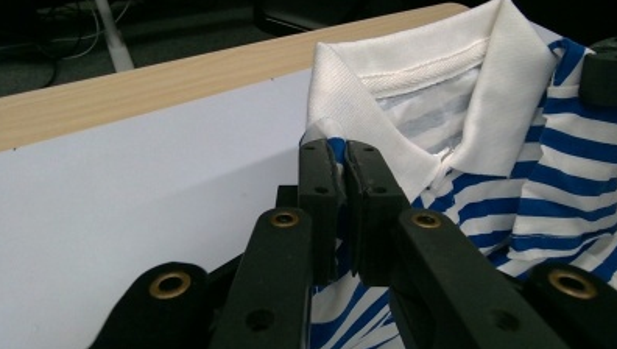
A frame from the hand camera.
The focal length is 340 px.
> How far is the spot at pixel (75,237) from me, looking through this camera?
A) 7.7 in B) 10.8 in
A
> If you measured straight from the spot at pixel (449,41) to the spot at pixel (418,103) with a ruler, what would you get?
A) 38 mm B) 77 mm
A
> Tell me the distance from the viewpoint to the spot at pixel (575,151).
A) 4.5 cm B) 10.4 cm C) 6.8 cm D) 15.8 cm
D
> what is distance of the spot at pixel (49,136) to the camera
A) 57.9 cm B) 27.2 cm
B
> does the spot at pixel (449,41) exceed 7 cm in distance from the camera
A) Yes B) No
A
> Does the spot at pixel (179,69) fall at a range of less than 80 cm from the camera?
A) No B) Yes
B
